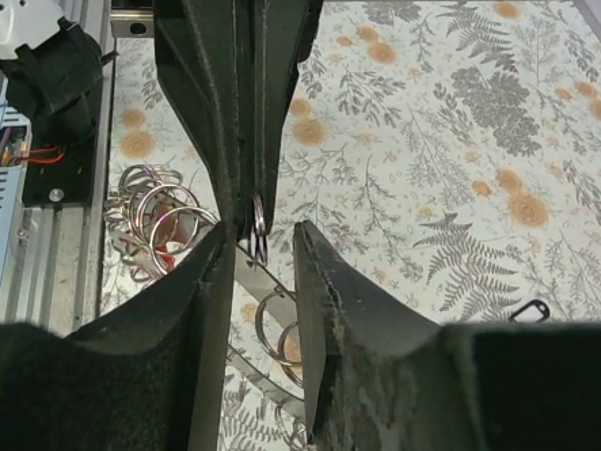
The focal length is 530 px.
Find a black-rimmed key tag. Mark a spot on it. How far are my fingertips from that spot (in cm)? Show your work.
Where the fingertips would meet: at (265, 231), depth ≈ 14.9 cm
Black-rimmed key tag: at (536, 311), depth ≈ 52.9 cm
Forward = object depth - fingertip depth = 52.9 - 14.9 = 38.0 cm
Right of the fingertips ≈ 27.0 cm
Down from the fingertips ≈ 12.9 cm
Total distance = √(forward² + right² + down²) = √(38.0² + 27.0² + 12.9²) = 48.4 cm
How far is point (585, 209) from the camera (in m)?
0.608
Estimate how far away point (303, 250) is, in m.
0.126
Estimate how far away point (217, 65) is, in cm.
14.9
